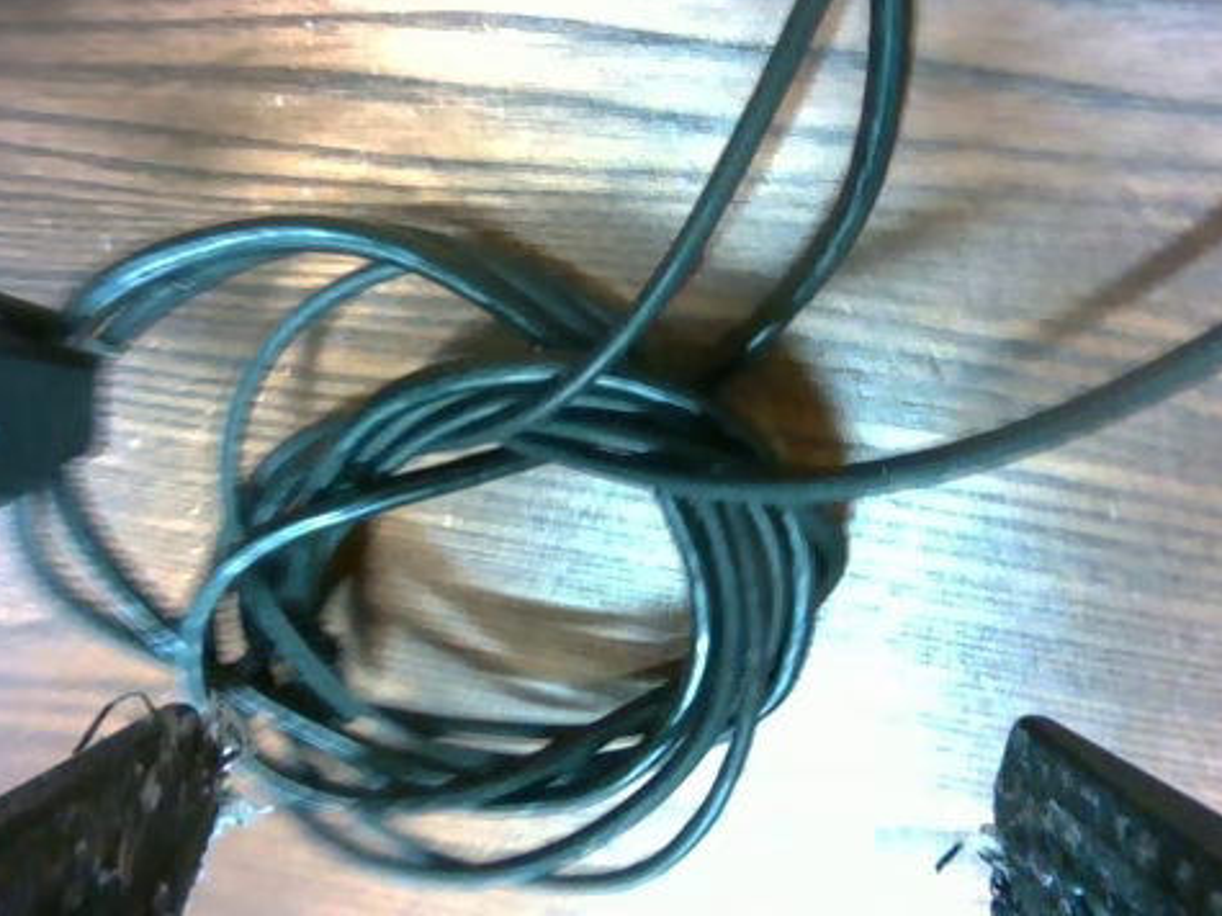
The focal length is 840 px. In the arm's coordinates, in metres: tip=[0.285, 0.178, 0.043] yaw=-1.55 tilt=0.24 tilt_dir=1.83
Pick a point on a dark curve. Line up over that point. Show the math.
Dark curve: at (580, 410)
Going straight down, the gripper lands at: (684, 542)
Gap right in the image ≈ -0.018 m
Gap up in the image ≈ 0.020 m
Image right, in the arm's axes = (cos(yaw), sin(yaw)) = (cos(-1.55), sin(-1.55)) = (0.021, -1.000)
Image up, in the arm's axes = (-sin(yaw), cos(yaw)) = (1.000, 0.021)
Move = gap right × image right + gap up × image up = -0.018 × (0.021, -1.000) + 0.020 × (1.000, 0.021) = (0.020, 0.018) m
Goal = tip + move = (0.285, 0.178) + (0.020, 0.018) = (0.305, 0.196) m
Distance to move = √(0.020² + 0.018²) = 0.027 m
Lined up to begin with (within 0.02 m)? 0.027 ≥ 0.02, so no
